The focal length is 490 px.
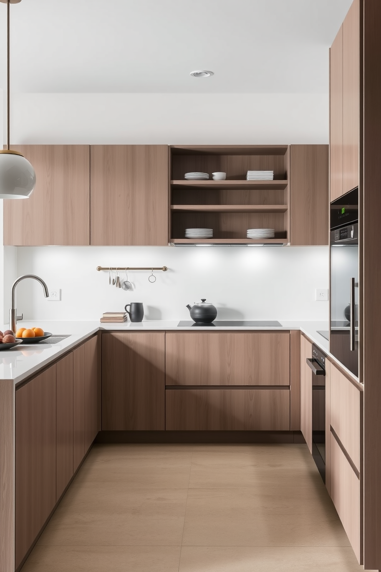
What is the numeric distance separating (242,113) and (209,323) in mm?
1735

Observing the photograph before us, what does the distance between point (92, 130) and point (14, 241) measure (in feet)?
3.69

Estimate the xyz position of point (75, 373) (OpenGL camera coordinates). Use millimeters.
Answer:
(-652, -497, -2809)

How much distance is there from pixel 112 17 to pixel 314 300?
2527 mm

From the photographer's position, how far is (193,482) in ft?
9.68

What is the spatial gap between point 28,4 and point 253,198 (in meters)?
2.11

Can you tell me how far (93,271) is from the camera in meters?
4.10

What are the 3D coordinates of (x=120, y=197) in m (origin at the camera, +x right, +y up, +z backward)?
(-0.53, 0.66, -3.72)

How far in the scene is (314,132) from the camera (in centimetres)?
402

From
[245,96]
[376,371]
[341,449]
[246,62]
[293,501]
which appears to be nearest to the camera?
[376,371]

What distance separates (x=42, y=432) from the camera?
2.16 m

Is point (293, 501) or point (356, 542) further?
point (293, 501)

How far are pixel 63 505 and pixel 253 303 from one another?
7.00ft

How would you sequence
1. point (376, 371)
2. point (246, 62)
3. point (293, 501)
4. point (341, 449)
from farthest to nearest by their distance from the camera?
point (246, 62), point (293, 501), point (341, 449), point (376, 371)

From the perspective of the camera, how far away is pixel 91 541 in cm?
230

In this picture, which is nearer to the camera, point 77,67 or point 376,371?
point 376,371

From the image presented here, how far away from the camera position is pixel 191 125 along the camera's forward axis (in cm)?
404

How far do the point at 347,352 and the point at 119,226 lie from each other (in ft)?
7.02

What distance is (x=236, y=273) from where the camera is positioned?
4078 millimetres

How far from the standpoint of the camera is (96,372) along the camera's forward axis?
3.44m

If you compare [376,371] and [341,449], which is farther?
[341,449]

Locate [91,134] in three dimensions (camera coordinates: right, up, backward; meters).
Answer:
(-0.81, 1.24, -4.06)

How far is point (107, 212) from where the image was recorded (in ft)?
12.2
